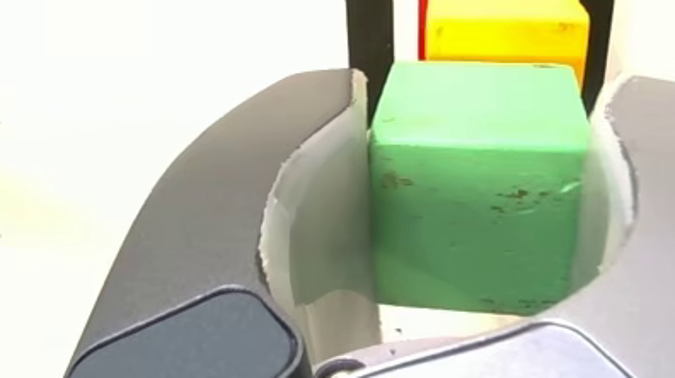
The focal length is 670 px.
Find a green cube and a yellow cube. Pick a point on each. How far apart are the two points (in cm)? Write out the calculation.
Green cube: pixel (474, 184), depth ≈ 11.3 cm
Yellow cube: pixel (507, 28), depth ≈ 16.8 cm
Gap in the image plane ≈ 4.0 cm
Depth gap = 16.8 − 11.3 = 5.5 cm
Distance = √(gap in the image plane² + depth gap²) = √(4.0² + 5.5²) = 6.8 cm
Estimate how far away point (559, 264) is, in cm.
11.6
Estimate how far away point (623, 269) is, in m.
0.066
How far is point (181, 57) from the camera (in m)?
0.271
